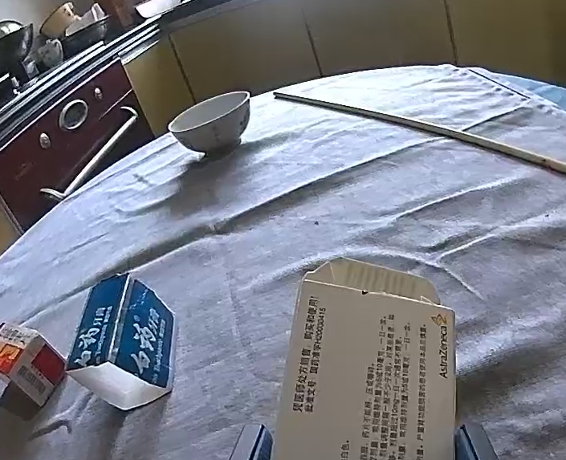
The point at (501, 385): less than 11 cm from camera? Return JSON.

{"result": false}

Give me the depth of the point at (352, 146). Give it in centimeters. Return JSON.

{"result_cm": 54.4}

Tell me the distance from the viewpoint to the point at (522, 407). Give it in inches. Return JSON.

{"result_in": 8.8}

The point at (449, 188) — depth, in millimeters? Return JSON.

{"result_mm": 415}

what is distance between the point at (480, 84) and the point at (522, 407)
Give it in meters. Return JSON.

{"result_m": 0.483}

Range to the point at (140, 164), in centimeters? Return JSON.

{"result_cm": 74.7}

